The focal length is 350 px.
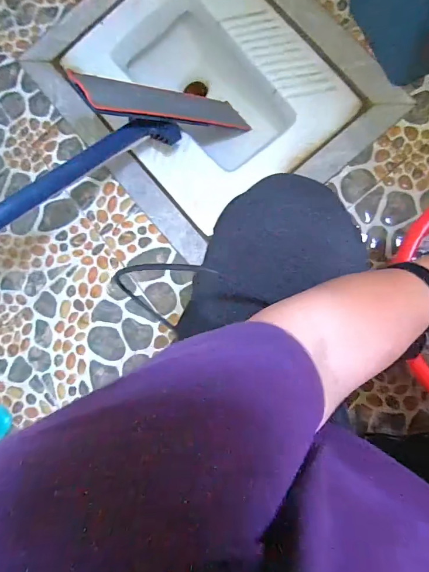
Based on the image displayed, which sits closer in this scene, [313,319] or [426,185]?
[313,319]

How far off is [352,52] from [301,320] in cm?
77.0

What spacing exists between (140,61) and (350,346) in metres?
0.982

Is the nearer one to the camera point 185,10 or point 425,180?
point 425,180

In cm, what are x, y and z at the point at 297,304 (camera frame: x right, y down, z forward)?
(6.3, 1.4, 26.4)

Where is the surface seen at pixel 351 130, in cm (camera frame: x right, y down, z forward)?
(29.6, -33.5, 73.5)

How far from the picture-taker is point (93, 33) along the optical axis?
896mm

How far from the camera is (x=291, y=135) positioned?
0.754 m

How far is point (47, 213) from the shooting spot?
0.866 meters

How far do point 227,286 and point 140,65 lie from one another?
86.7cm

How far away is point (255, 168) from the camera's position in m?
0.771

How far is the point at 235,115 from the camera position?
909mm

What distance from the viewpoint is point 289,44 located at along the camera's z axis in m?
0.763

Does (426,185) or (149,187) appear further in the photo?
(149,187)

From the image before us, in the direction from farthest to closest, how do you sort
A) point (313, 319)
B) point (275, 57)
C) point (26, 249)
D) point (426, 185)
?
point (26, 249) → point (275, 57) → point (426, 185) → point (313, 319)

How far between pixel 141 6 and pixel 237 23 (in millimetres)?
266

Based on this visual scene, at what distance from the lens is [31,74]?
2.963 feet

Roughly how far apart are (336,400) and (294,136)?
65.4cm

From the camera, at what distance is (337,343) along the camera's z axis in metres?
0.255

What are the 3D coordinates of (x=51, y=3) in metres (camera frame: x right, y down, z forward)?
(-0.418, -0.729, 0.911)

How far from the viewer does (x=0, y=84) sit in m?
0.921

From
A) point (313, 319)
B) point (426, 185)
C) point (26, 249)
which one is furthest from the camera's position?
point (26, 249)

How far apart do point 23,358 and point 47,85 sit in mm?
667
